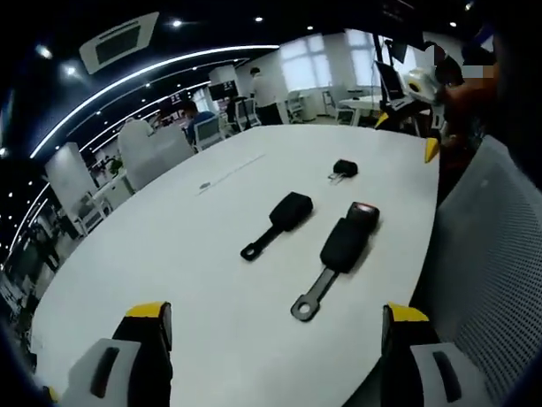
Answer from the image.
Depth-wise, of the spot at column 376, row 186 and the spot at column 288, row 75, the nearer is the spot at column 376, row 186.
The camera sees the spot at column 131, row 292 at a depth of 28 cm.
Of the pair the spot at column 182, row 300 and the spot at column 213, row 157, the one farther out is the spot at column 213, row 157.
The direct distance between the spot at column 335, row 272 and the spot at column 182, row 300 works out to 24 cm.
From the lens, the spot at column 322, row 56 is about 345 cm away.
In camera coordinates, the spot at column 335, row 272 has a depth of 22 cm.
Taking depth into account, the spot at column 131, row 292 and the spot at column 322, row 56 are 522 cm apart.
